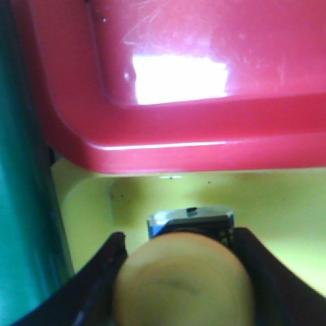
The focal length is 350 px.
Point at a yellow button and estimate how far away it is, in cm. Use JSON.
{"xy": [183, 285], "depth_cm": 8.4}
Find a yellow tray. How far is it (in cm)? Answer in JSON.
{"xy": [322, 235], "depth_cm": 17.4}
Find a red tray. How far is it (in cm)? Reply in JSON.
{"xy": [251, 85], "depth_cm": 15.8}
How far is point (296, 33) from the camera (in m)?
0.149
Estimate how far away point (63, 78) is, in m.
0.145
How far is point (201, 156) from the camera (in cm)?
14.2
